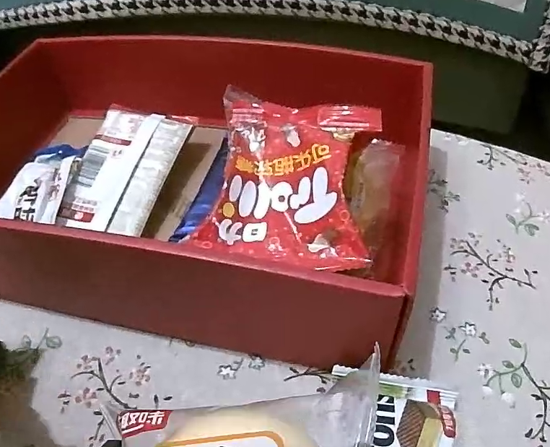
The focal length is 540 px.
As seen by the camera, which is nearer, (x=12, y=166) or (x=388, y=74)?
(x=388, y=74)

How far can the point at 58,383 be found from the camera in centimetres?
24.6

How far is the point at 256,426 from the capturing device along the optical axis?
117 millimetres

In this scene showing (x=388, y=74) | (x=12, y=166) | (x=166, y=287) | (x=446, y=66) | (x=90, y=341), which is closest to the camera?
(x=166, y=287)

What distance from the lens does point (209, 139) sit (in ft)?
1.214

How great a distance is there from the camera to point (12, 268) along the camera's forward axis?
252 mm

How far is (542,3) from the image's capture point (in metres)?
0.471

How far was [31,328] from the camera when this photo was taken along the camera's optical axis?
0.270m

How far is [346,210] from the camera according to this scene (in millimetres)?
226

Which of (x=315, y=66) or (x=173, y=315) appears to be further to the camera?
(x=315, y=66)

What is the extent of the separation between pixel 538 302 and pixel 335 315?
136 millimetres

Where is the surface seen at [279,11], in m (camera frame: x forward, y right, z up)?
(0.541, 0.007, 0.225)

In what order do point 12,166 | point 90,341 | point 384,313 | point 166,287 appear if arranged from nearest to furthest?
point 384,313 < point 166,287 < point 90,341 < point 12,166

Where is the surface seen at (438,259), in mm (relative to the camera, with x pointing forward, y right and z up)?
(294, 92, -18)

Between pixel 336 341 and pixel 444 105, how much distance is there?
1.544 feet

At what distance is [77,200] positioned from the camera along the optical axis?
30.2 cm

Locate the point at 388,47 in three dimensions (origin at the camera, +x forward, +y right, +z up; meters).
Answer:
(0.558, 0.123, 0.195)

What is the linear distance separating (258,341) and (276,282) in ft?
0.157

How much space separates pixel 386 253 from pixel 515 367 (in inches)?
3.45

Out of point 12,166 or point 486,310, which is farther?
point 12,166

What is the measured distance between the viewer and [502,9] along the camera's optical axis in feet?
1.604

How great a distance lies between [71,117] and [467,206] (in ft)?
0.980

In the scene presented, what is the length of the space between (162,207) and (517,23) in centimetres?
41.2
